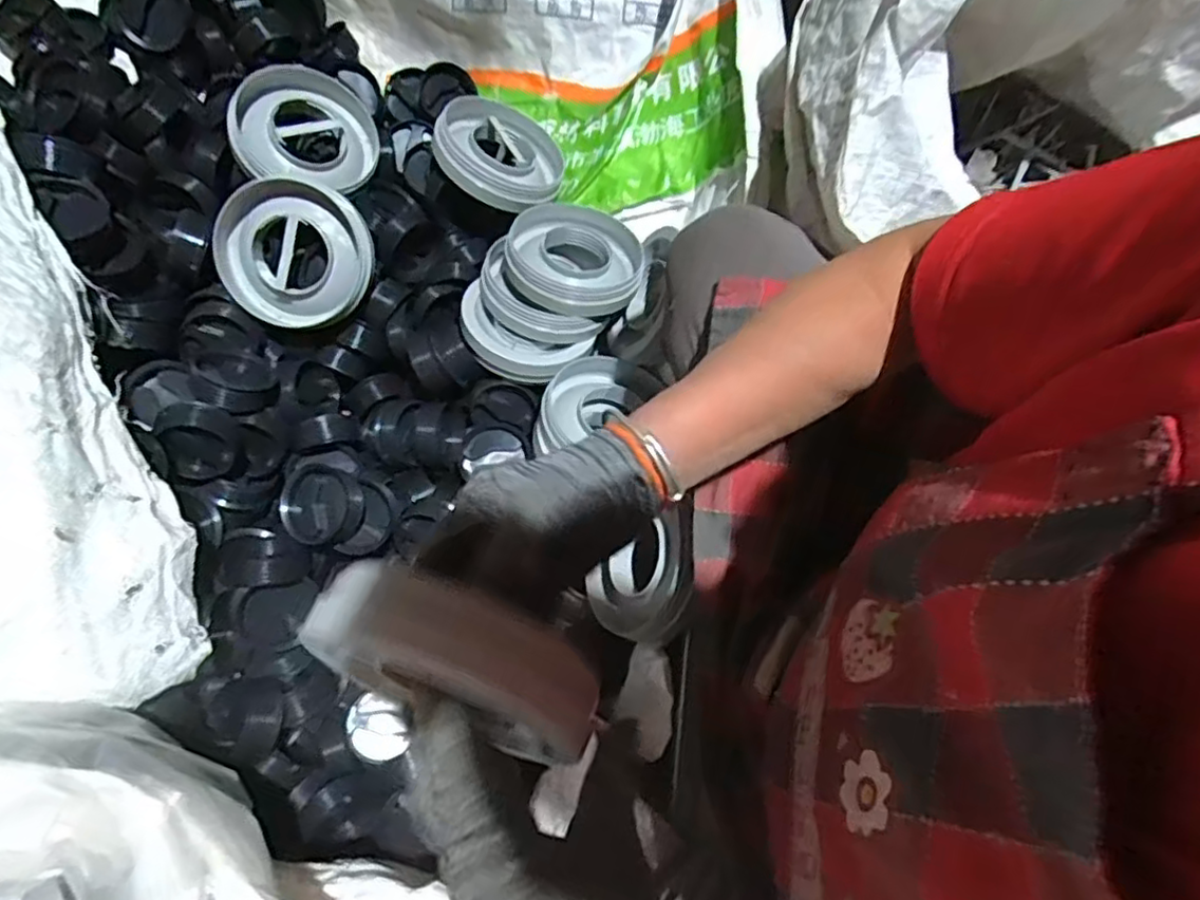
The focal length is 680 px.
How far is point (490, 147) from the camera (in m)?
0.691
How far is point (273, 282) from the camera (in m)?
0.612
